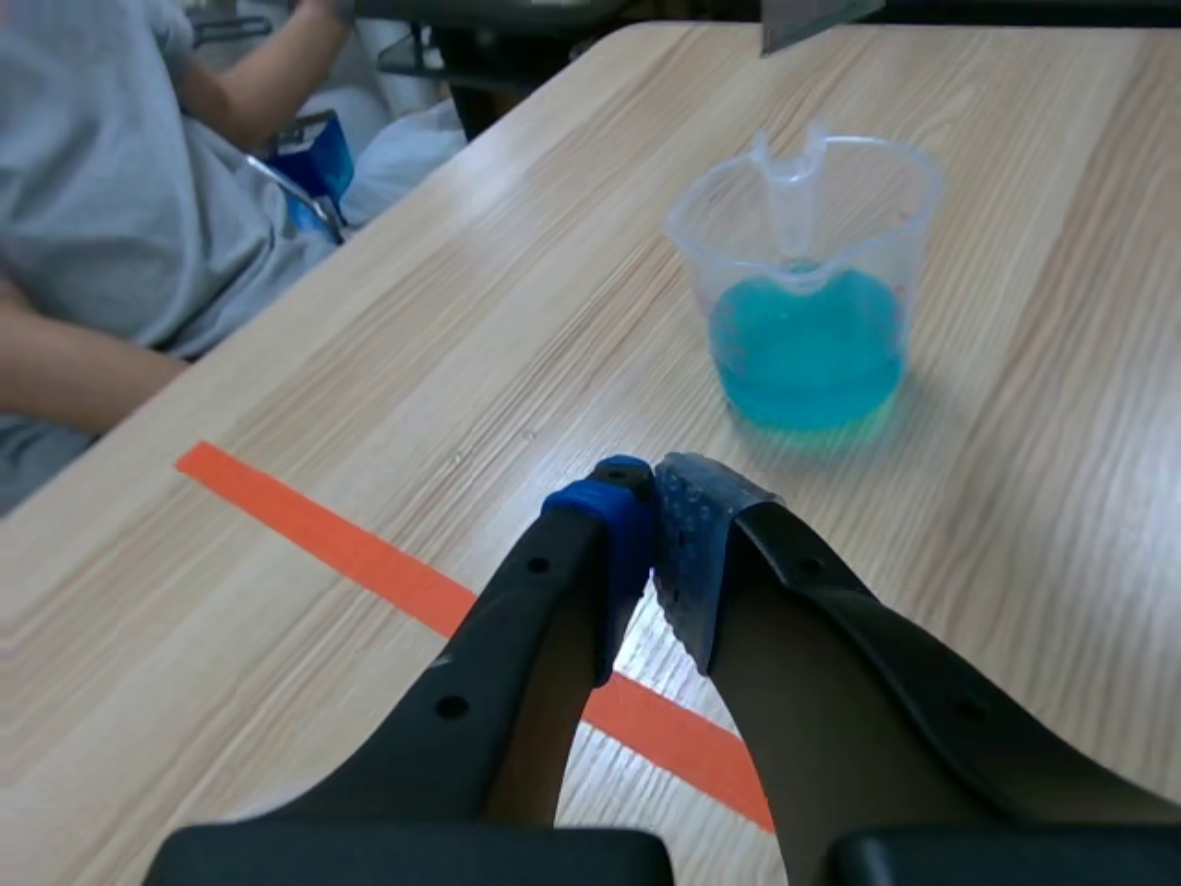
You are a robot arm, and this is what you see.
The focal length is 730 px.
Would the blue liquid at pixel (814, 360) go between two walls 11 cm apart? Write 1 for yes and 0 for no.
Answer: 1
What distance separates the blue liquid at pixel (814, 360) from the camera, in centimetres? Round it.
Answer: 26
